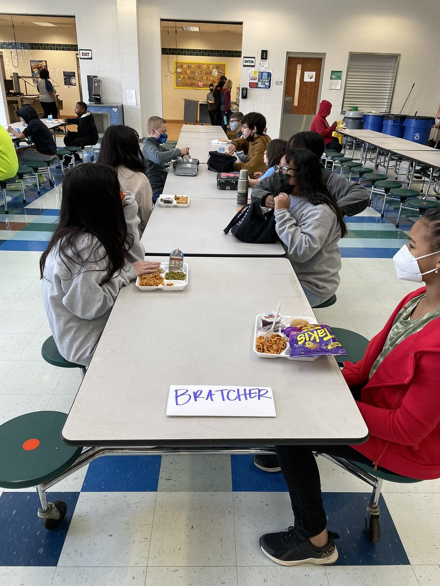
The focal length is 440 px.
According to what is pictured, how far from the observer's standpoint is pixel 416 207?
482 cm

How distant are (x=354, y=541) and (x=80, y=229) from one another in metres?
1.57

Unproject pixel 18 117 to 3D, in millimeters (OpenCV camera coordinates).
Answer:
(-5735, -4998, 12430)

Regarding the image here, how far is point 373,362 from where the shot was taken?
159cm

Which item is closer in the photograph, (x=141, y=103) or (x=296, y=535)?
(x=296, y=535)

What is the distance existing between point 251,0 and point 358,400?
11.0 m

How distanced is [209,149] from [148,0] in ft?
22.1

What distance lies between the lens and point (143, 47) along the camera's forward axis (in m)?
10.4

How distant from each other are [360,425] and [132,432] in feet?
1.99

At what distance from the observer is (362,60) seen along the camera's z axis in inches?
429

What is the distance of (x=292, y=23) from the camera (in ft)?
33.6

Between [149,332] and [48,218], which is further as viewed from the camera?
[48,218]

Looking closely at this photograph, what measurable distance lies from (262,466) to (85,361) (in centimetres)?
91

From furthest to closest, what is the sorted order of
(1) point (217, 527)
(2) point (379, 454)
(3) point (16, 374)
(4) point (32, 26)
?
(4) point (32, 26), (3) point (16, 374), (1) point (217, 527), (2) point (379, 454)

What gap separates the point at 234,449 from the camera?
5.37 ft

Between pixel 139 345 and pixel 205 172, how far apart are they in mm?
3202

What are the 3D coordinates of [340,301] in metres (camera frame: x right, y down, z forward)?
(0.96, 0.07, 3.48)

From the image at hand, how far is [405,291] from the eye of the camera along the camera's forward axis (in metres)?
3.70

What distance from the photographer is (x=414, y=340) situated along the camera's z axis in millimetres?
1272

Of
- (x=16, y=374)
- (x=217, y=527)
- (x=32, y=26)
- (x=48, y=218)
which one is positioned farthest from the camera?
(x=32, y=26)

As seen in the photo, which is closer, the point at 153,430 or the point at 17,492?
the point at 153,430

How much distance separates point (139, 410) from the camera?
1202 mm

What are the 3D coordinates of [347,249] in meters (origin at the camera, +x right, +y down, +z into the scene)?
(1.36, -0.47, 4.68)
